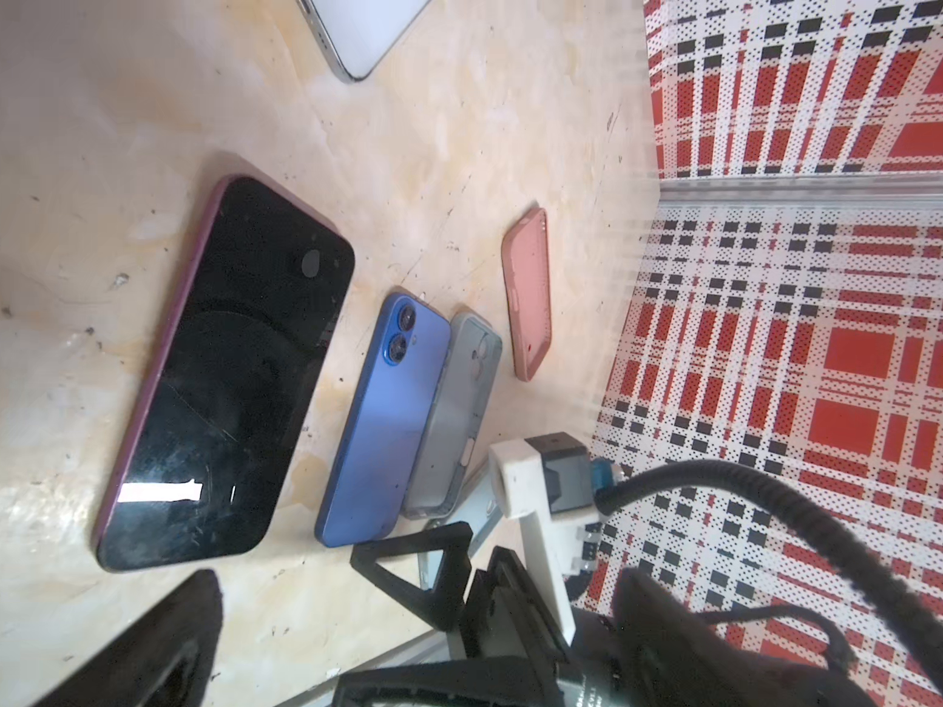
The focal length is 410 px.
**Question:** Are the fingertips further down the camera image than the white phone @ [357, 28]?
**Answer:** yes

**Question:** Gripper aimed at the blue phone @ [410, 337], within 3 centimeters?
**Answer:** yes

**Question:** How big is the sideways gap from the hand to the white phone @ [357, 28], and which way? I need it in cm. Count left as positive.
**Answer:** +2.5

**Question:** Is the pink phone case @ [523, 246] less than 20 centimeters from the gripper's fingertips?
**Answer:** no

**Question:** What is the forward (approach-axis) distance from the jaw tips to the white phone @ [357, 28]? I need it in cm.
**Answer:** 17.3

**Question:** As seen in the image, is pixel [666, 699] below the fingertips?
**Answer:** yes

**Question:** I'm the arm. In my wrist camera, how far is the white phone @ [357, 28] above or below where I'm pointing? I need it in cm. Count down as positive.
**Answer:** -13.1

